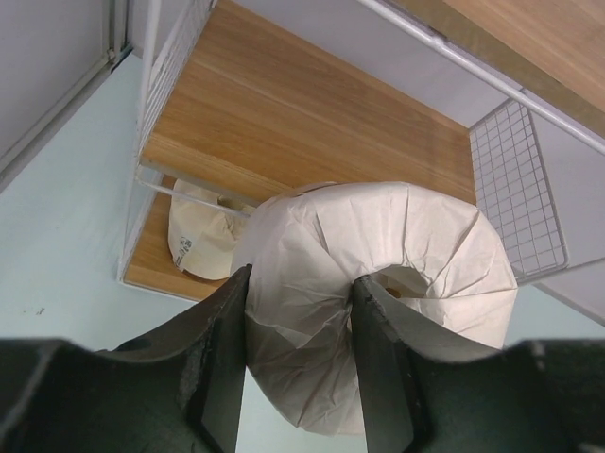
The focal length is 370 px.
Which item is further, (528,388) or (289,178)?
(289,178)

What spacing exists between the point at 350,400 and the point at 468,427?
0.086 meters

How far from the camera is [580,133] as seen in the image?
159 mm

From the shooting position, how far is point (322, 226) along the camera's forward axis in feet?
0.397

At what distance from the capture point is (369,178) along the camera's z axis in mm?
310

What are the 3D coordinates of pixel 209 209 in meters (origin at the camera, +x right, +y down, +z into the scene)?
(-0.092, -0.019, 0.353)

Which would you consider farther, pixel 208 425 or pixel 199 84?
pixel 199 84

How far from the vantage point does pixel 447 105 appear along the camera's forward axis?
1.662ft

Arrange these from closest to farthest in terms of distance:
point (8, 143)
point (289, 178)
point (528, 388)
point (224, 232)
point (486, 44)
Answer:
point (528, 388) → point (486, 44) → point (289, 178) → point (224, 232) → point (8, 143)

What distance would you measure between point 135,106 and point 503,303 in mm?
537

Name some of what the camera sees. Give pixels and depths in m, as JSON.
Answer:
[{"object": "cream-white paper towel roll", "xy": [378, 274], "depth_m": 0.138}]

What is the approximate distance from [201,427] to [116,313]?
0.389 metres

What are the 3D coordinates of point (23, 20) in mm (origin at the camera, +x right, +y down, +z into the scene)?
(-285, -211, 370)

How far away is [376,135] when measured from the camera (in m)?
0.337

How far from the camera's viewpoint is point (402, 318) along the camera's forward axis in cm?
9.1

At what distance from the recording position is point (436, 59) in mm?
460

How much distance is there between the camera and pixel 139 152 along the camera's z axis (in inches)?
9.03

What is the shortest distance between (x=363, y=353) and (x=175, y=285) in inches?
14.54
